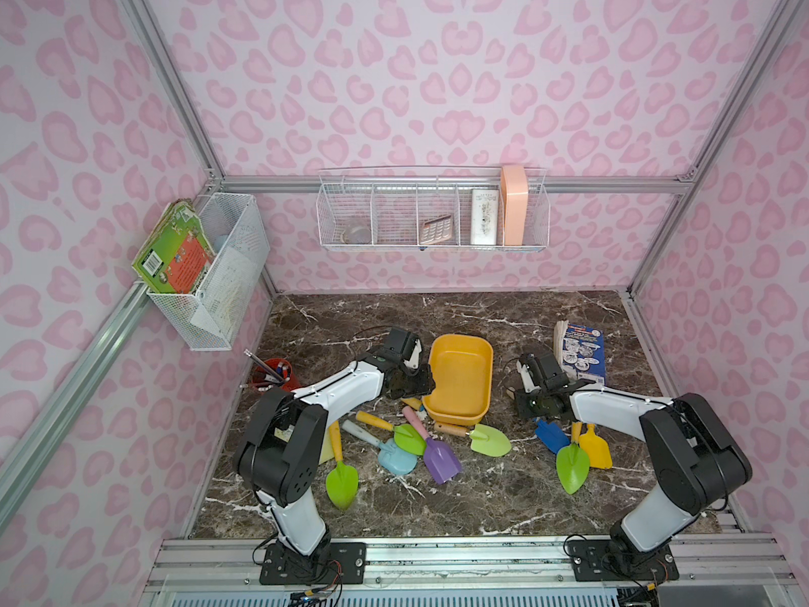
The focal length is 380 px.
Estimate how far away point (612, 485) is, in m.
0.85
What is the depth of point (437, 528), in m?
0.79
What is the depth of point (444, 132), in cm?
90.3
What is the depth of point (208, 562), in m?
0.77
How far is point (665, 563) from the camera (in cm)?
74.0
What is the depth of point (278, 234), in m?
1.11
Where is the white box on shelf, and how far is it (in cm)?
(485, 202), 93.5 cm
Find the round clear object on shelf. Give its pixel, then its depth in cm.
(354, 234), 94.8 cm
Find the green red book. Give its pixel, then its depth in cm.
(176, 256), 73.3 cm
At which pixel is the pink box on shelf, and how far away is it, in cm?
(513, 182), 83.3 cm
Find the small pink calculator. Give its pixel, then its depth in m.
(439, 229), 0.963 m
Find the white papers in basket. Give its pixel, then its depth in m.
(230, 274), 0.874 m
